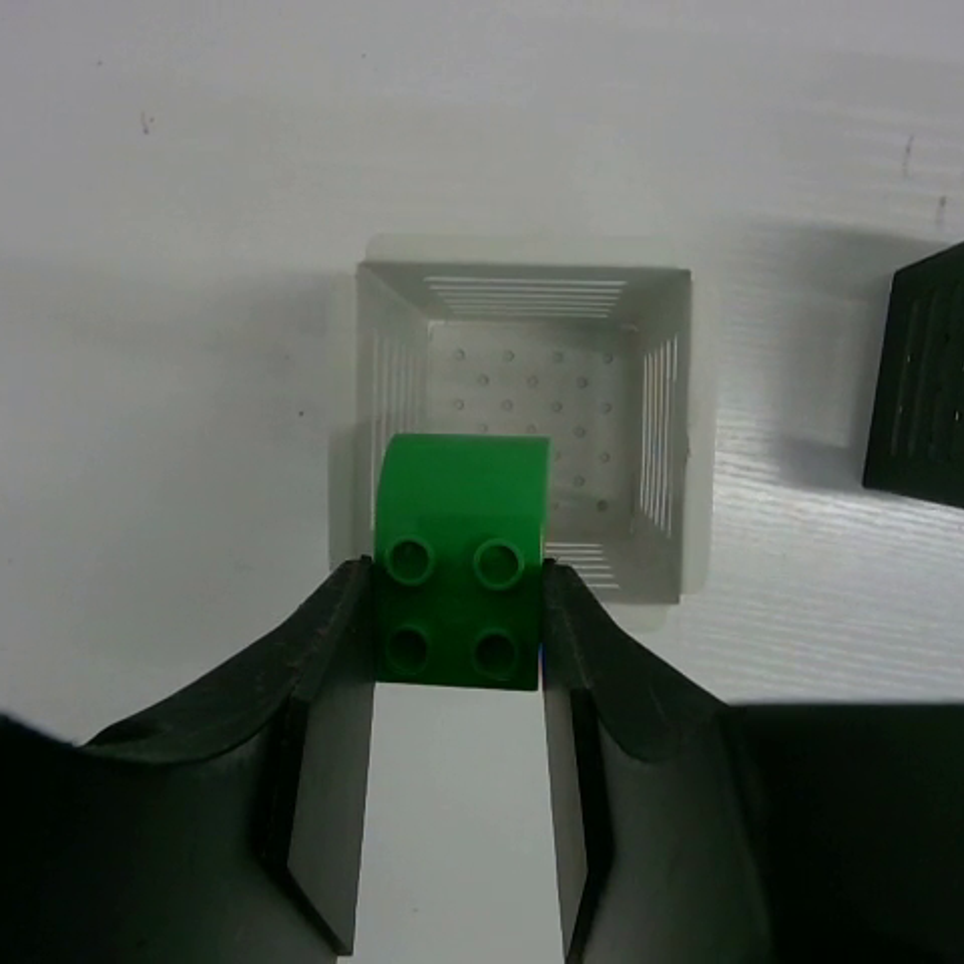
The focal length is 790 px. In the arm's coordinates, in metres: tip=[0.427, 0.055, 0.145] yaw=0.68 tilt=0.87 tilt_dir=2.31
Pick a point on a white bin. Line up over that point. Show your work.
White bin: pixel (573, 342)
Spot straight below the gripper: (462, 580)
Error right in the picture: about 0.026 m
Error up in the picture: about 0.067 m
Picture right, in the arm's axes = (cos(yaw), sin(yaw)) = (cos(0.68), sin(0.68)) = (0.778, 0.629)
Picture up, in the arm's axes = (-sin(yaw), cos(yaw)) = (-0.629, 0.778)
Move = error right * picture right + error up * picture up = 0.026 * (0.778, 0.629) + 0.067 * (-0.629, 0.778) = (-0.022, 0.068) m
Target = tip + move = (0.427, 0.055) + (-0.022, 0.068) = (0.405, 0.123) m
Length of the move = sqrt((-0.022)^2 + 0.068^2) = 0.071 m
Lined up before the move (within 0.02 m)? 0.071 >= 0.02, so no
